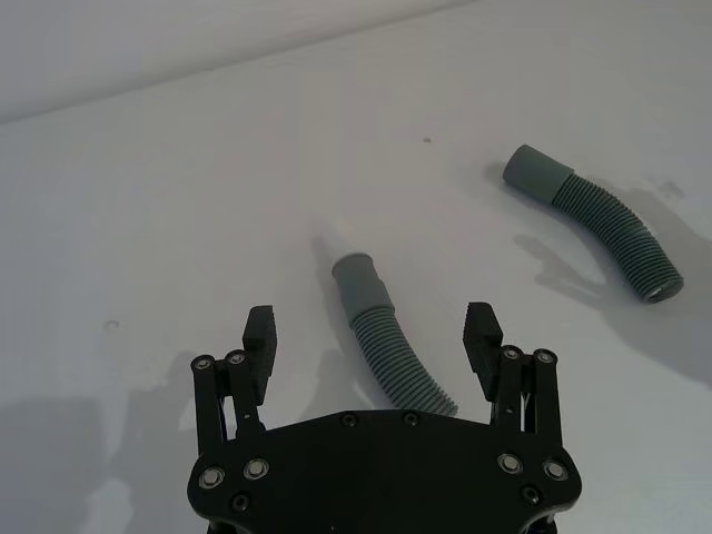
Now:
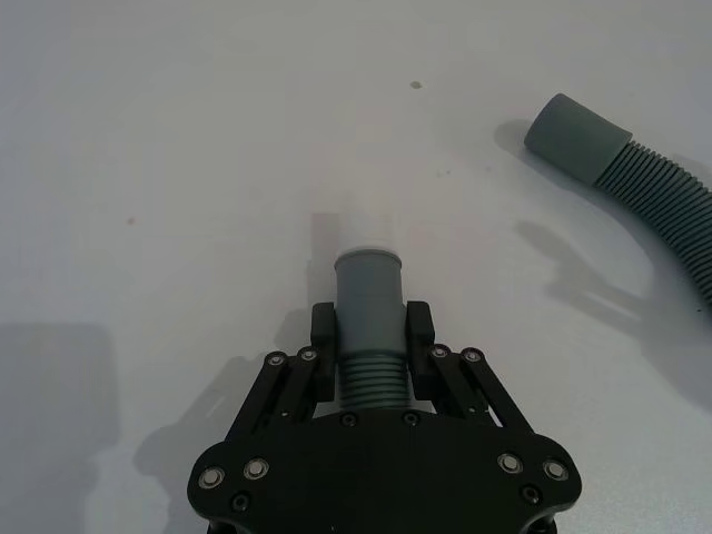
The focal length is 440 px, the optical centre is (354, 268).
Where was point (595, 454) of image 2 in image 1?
hidden
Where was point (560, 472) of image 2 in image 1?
on the gripper
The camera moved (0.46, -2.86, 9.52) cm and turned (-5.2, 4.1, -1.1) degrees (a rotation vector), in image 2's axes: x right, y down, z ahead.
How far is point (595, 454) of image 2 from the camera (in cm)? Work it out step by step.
Match in image 1: hidden, so can't triangulate
Estimated depth ~ 14.3 cm
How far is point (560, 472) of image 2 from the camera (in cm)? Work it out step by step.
Match in image 1: it moves with the camera, so can't triangulate
Estimated depth ~ 9.2 cm
